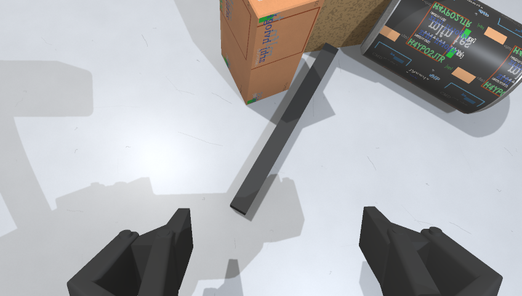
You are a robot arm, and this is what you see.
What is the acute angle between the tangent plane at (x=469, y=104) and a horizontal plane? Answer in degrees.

About 86 degrees

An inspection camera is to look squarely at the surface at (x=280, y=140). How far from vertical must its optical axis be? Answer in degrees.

About 0 degrees

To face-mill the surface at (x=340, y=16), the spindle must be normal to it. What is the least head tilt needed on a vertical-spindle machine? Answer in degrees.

About 90 degrees

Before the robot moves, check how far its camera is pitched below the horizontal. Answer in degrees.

About 72 degrees

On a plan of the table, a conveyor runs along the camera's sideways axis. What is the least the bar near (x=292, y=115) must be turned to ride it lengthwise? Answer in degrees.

About 61 degrees

